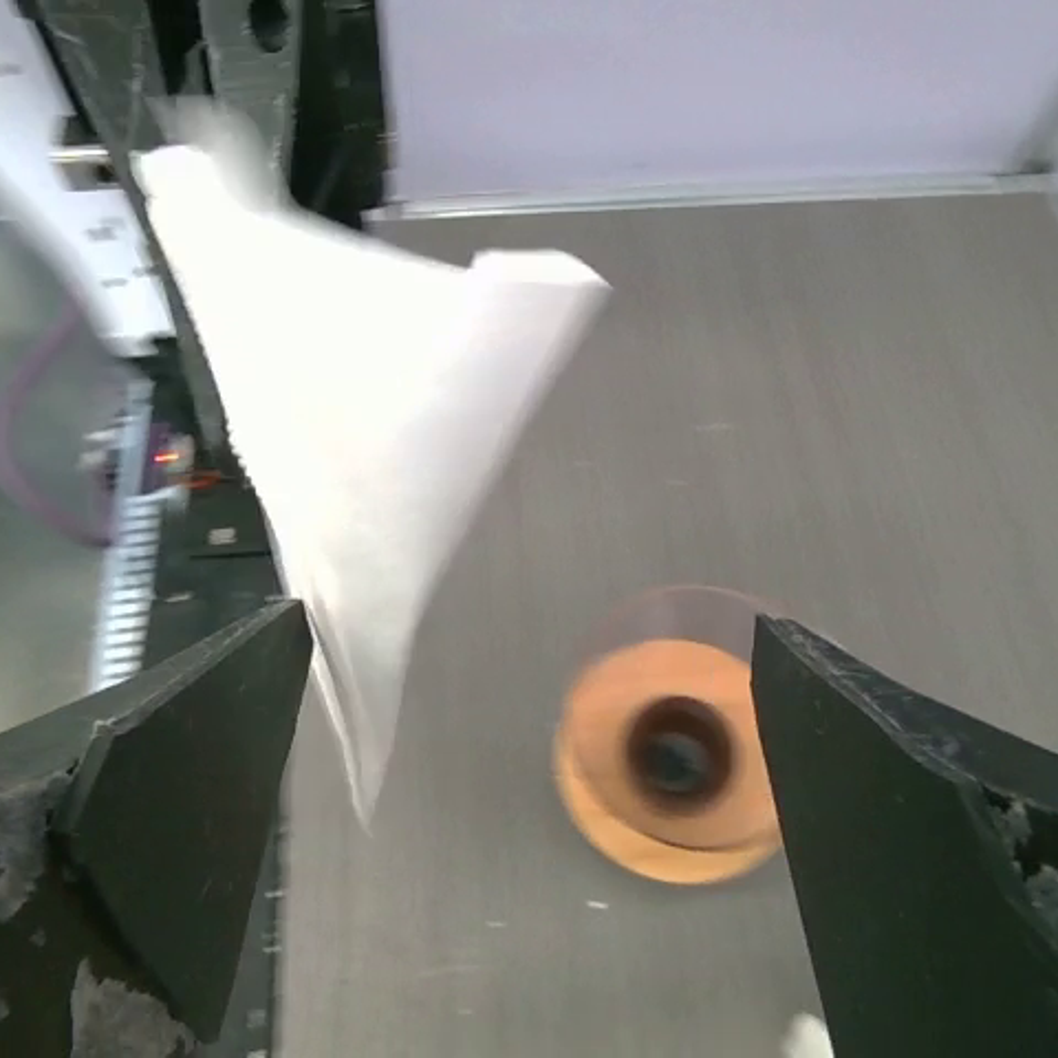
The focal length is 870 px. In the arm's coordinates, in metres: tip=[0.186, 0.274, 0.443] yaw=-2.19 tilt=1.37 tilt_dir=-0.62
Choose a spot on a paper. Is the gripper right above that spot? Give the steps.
Paper: pixel (384, 375)
Going straight down, the gripper lands at: (506, 892)
Gap right in the image: about -0.024 m
Gap up in the image: about 0.030 m
Image right, in the arm's axes = (cos(yaw), sin(yaw)) = (cos(-2.19), sin(-2.19)) = (-0.580, -0.814)
Image up, in the arm's axes = (-sin(yaw), cos(yaw)) = (0.814, -0.580)
Move = gap right * image right + gap up * image up = -0.024 * (-0.580, -0.814) + 0.030 * (0.814, -0.580) = (0.038, 0.002) m
Target = tip + move = (0.186, 0.274) + (0.038, 0.002) = (0.224, 0.276) m
Length of the move = sqrt(0.038^2 + 0.002^2) = 0.038 m
Lined up (within 0.02 m)? 0.038 >= 0.02, so no
